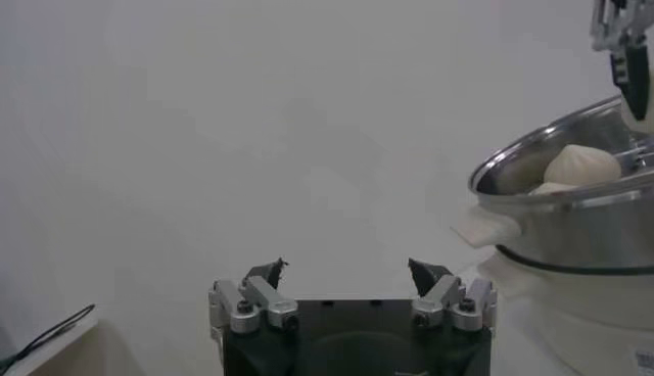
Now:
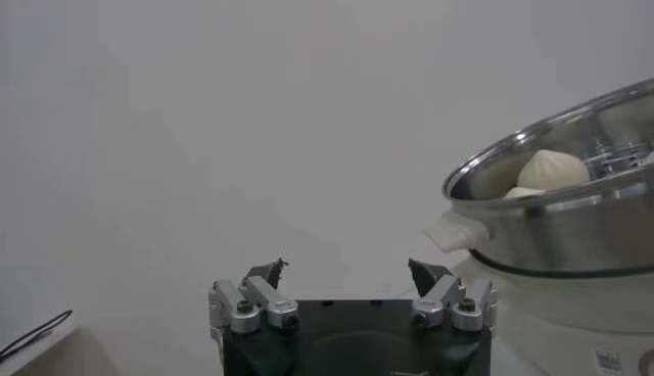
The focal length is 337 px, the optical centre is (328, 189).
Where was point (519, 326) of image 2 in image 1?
[550, 324]
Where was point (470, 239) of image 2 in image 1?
[501, 235]
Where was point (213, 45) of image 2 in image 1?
[231, 41]
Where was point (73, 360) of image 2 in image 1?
[95, 353]
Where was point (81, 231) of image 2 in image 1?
[102, 227]
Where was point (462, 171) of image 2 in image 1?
[487, 165]
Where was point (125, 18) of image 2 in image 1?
[145, 16]
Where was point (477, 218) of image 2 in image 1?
[507, 213]
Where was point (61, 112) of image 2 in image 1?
[84, 110]
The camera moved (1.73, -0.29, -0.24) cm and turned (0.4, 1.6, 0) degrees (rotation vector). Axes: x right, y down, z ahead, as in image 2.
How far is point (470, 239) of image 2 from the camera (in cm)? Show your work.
In image 1: (501, 235)
Lens distortion: small
With the camera's turn undone = (501, 235) rotated by (-0.4, -1.6, 0) degrees = (489, 237)
Disparity in x = 489 - 470 = 19 px
Pixels from centre = 489 - 328 = 161 px
Depth = (focal length × move right - pixels from centre × move ahead) / disparity = (337 × 1.73 - 161 × (-0.24)) / 19 = (583.01 - (-38.64)) / 19 = 621.65 / 19 = 32.7 cm
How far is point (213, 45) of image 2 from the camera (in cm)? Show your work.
In image 1: (231, 41)
Lens distortion: small
With the camera's turn undone = (231, 41) rotated by (-0.4, -1.6, 0) degrees = (221, 43)
Disparity in x = 221 - 213 = 8 px, too small to triangulate
Depth ≈ 59.8 cm
